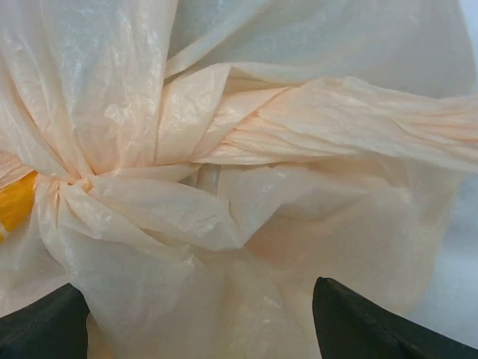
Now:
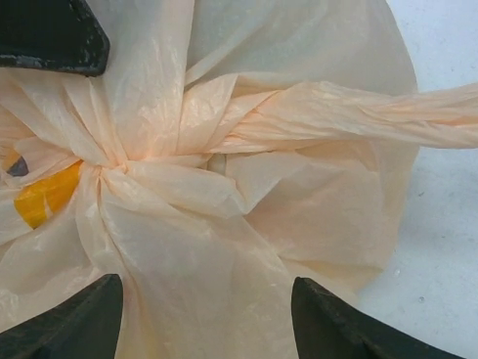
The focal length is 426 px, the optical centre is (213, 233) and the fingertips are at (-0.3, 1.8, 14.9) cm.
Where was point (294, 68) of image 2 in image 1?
[313, 59]
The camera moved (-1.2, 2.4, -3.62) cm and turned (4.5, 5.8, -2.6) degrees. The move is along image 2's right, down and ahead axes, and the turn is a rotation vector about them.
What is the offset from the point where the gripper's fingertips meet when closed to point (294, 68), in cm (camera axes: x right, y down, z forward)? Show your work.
In image 1: (313, 59)
Lens distortion: small
Corrected for the turn = (313, 59) rotated by (-4.5, -5.8, 2.6) degrees = (273, 103)
Parallax in y = 103 - 68 = 35 px
Pixels from centre = 103 - 233 = -130 px
Depth = (focal length * move down - pixels from centre * move ahead) / parallax = (426 * 2.4 - (-130) * (-3.62)) / 35 = (1022.4 - 470.6) / 35 = 551.8 / 35 = 15.8 cm
Right of the camera = (x - centre x) * depth / focal length = (294 - 213) * 15.8 / 426 = 3.0 cm
Down from the camera = (y - centre y) * depth / focal length = (68 - 233) * 15.8 / 426 = -6.1 cm
From the fingertips = (right, down, depth) - fingertips = (3.0, -6.1, 15.8) - (-0.3, 1.8, 14.9) = (3.3, -7.9, 0.9) cm
Between the fingers? no
